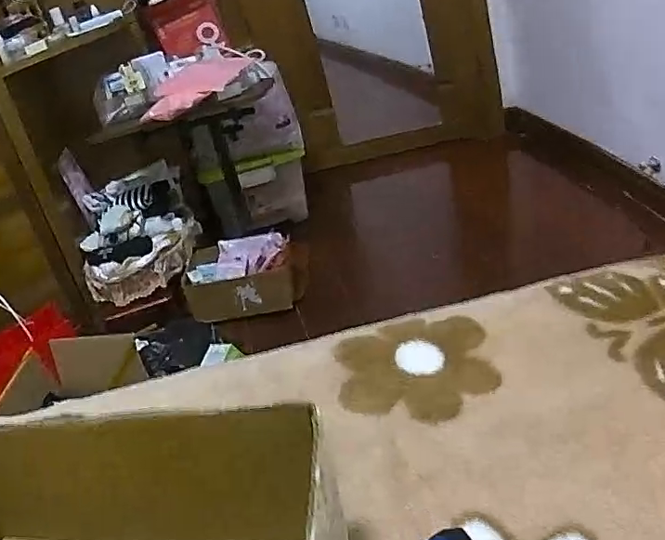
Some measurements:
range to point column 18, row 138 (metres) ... 1.1
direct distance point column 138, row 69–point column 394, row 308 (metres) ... 0.8
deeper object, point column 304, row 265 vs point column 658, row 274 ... point column 304, row 265
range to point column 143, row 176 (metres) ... 1.4
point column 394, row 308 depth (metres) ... 1.3
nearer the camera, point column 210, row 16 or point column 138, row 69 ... point column 138, row 69
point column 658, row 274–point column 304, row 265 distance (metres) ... 1.0
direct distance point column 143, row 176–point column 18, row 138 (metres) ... 0.4
